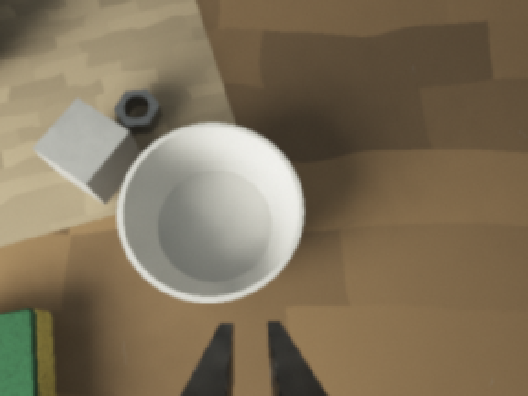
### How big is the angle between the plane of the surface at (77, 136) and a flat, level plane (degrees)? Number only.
0

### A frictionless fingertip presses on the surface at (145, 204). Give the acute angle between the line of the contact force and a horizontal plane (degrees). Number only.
20

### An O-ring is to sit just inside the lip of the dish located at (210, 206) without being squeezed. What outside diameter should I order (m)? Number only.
0.10

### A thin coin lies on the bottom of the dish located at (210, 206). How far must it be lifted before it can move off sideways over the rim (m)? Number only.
0.04

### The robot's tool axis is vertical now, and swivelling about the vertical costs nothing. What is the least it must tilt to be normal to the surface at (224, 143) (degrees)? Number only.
72

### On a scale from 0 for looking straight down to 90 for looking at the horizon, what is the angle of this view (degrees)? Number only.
18

